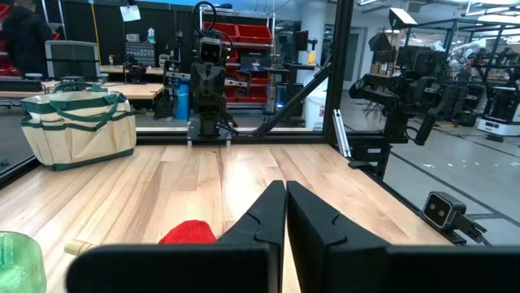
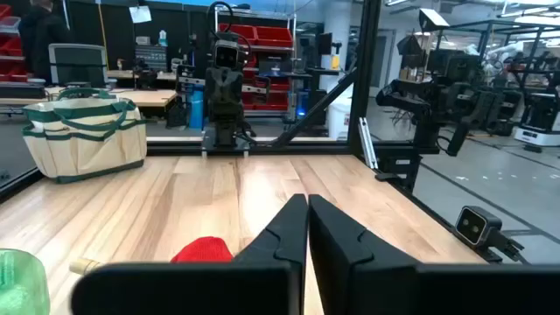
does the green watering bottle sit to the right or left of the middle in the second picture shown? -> Left
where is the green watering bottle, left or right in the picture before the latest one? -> Left
